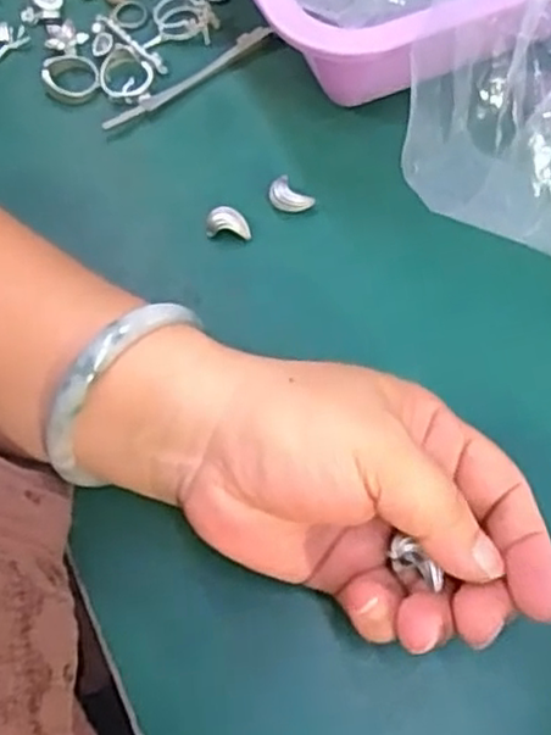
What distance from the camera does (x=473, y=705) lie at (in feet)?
0.972

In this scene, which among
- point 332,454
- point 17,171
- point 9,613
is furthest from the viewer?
point 17,171

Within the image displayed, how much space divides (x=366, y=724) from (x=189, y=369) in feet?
0.428

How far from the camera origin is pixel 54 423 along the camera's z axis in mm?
267

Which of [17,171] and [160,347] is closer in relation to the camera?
[160,347]

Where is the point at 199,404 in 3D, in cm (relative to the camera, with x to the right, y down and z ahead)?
(-2.3, 0.9, 25.9)

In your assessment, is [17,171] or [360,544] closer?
[360,544]

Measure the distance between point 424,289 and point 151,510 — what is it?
139 mm

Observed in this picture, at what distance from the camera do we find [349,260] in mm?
348

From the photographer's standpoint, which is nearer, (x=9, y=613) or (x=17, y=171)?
(x=9, y=613)

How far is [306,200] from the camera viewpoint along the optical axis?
1.161ft

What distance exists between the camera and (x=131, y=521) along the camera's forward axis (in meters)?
0.311

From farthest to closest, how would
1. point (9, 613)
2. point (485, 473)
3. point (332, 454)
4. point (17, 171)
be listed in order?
point (17, 171) > point (485, 473) > point (332, 454) > point (9, 613)

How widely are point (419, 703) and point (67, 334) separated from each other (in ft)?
0.555

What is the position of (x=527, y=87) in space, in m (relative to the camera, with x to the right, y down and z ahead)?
(0.097, -0.107, 0.296)

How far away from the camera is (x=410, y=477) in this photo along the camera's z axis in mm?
248

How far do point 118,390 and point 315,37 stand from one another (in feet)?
0.489

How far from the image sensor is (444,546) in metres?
0.257

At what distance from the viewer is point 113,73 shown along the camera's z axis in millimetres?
380

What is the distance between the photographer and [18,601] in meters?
0.227

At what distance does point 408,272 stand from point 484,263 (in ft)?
0.106

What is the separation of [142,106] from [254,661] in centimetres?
24.0

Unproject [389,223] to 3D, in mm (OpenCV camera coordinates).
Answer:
(50, -64, 350)
